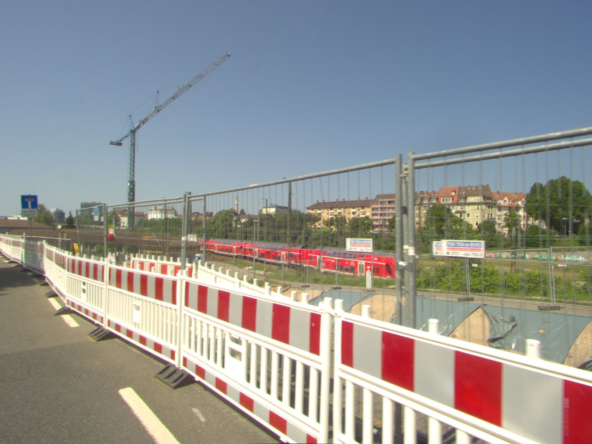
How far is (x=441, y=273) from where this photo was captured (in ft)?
76.2

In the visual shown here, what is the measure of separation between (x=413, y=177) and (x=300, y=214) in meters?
1.11

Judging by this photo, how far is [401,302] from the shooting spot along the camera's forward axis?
16.9 metres

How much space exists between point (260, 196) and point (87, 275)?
407cm

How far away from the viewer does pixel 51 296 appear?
824 cm

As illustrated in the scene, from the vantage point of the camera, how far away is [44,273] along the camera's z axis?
414 inches

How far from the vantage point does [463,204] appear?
2.15m

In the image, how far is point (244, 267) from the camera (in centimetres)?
6503

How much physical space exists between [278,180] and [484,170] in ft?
5.35

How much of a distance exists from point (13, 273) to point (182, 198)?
11076mm

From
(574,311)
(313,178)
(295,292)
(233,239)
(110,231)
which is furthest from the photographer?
(295,292)

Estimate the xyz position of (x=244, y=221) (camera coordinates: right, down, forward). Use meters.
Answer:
(-0.55, -0.01, 3.88)

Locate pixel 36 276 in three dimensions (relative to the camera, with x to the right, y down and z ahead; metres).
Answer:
(-8.34, 1.69, 11.54)

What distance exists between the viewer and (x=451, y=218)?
2.25 meters

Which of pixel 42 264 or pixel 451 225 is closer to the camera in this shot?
pixel 451 225

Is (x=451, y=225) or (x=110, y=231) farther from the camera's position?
(x=110, y=231)

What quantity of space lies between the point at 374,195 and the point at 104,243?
260 inches

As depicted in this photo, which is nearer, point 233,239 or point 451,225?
point 451,225

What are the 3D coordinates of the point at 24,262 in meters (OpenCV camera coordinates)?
(-10.50, 1.49, 13.91)

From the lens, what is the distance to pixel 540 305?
13887 millimetres

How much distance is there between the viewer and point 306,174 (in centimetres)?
290

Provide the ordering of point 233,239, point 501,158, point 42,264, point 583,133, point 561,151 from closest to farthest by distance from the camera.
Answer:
1. point 583,133
2. point 561,151
3. point 501,158
4. point 233,239
5. point 42,264

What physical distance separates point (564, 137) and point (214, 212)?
351 centimetres
